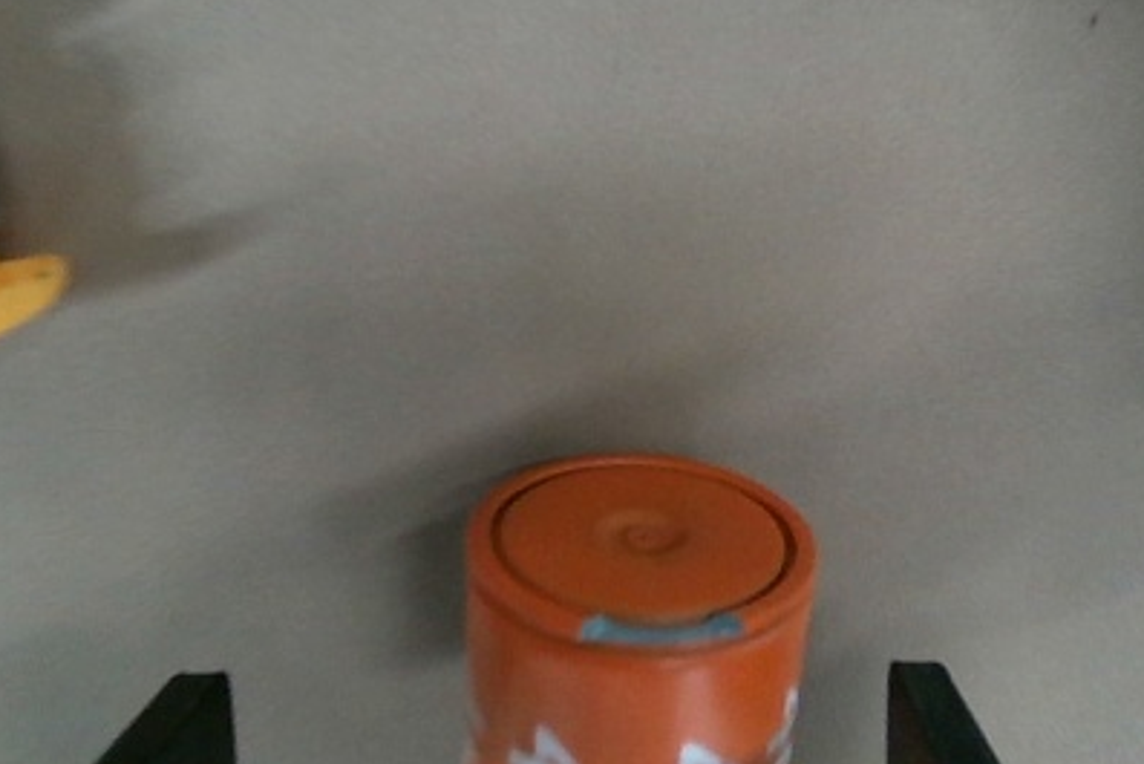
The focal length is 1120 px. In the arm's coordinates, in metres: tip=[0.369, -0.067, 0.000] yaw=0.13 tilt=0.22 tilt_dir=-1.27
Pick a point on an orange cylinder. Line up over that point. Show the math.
Orange cylinder: at (638, 583)
Going straight down, the gripper lands at: (567, 694)
Error right in the image ~ 0.010 m
Error up in the image ~ 0.032 m
Image right, in the arm's axes = (cos(yaw), sin(yaw)) = (cos(0.13), sin(0.13)) = (0.992, 0.130)
Image up, in the arm's axes = (-sin(yaw), cos(yaw)) = (-0.130, 0.992)
Move = error right * image right + error up * image up = 0.010 * (0.992, 0.130) + 0.032 * (-0.130, 0.992) = (0.006, 0.033) m
New position = tip + move = (0.369, -0.067) + (0.006, 0.033) = (0.375, -0.034) m
Distance to move = sqrt(0.006**2 + 0.033**2) = 0.034 m
Lined up before the move (within 0.02 m)? 0.034 >= 0.02, so no
